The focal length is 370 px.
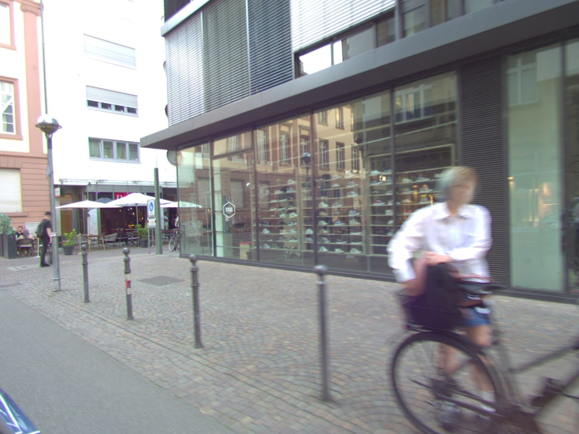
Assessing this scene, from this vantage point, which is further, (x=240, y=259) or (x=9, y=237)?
(x=9, y=237)

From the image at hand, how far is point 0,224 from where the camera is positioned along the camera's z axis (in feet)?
60.1

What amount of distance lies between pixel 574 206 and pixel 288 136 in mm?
6421

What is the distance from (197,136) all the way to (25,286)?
5.98m

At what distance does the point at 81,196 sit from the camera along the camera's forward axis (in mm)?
21329

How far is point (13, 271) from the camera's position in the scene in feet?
38.9

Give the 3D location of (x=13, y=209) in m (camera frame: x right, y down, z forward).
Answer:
(-13.94, -0.36, 18.86)

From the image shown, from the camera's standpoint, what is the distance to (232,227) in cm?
1125

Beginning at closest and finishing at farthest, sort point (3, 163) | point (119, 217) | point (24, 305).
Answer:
point (24, 305)
point (3, 163)
point (119, 217)

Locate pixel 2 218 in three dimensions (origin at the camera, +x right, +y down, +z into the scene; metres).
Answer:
(-12.08, 0.06, 15.70)

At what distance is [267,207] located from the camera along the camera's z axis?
9591 mm

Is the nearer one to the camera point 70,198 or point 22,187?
point 22,187

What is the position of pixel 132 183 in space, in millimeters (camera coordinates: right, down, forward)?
(-9660, -2013, 22833)

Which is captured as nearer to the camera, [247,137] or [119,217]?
[247,137]

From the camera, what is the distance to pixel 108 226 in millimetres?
25447

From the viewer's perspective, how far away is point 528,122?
5.78 metres

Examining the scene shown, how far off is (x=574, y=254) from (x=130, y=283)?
27.7 ft

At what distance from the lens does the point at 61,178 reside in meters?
20.2

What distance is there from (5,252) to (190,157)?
12.6 metres

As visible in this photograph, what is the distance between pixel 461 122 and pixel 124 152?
71.2ft

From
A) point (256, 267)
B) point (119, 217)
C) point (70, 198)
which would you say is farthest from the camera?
point (119, 217)

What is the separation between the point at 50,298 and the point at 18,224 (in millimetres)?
14243

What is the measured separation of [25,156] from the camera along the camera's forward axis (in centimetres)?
1901
